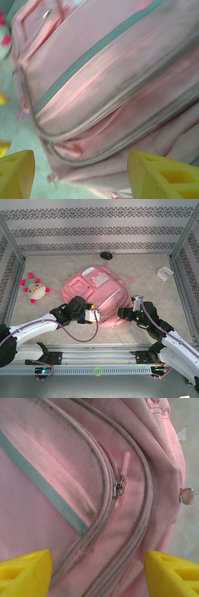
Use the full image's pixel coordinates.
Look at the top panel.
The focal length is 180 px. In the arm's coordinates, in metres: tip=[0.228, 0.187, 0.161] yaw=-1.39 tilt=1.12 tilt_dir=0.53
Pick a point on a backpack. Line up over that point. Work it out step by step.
Backpack: at (126, 65)
Where the gripper would land: (121, 170)
Offset right in the picture ≈ 0.019 m
Offset up in the picture ≈ 0.081 m
Picture right, in the arm's axes = (cos(yaw), sin(yaw)) = (cos(-1.39), sin(-1.39)) = (0.180, -0.984)
Picture up, in the arm's axes = (-sin(yaw), cos(yaw)) = (0.984, 0.180)
Move = offset right · picture right + offset up · picture up = 0.019 · (0.180, -0.984) + 0.081 · (0.984, 0.180) = (0.083, -0.004) m
New position = tip + move = (0.228, 0.187) + (0.083, -0.004) = (0.311, 0.183) m
Distance to move = √(0.083² + (-0.004)²) = 0.083 m
Lined up already (within 0.02 m)? 0.083 ≥ 0.02, so no
